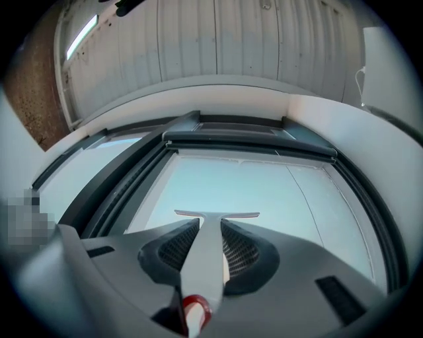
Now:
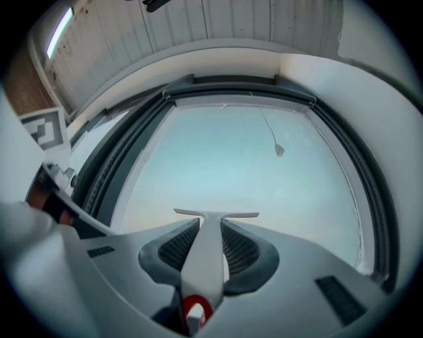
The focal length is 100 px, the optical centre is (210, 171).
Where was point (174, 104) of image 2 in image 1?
[176, 152]
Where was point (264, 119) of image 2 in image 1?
[290, 187]
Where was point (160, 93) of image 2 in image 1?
[160, 135]
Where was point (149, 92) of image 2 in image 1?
[152, 123]
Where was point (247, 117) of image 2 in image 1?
[271, 186]
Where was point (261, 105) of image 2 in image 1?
[281, 162]
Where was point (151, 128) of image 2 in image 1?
[141, 192]
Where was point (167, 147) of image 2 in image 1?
hidden
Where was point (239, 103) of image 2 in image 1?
[257, 160]
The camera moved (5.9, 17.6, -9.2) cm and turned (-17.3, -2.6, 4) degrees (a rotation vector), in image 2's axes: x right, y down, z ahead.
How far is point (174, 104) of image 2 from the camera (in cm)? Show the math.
Same point in image 1: (176, 152)
Lens distortion: too large to triangulate
Depth by eye ≈ 49.7 cm
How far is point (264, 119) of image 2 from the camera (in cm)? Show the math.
Same point in image 1: (290, 187)
Lens distortion: too large to triangulate
Depth by eye ≈ 37.5 cm
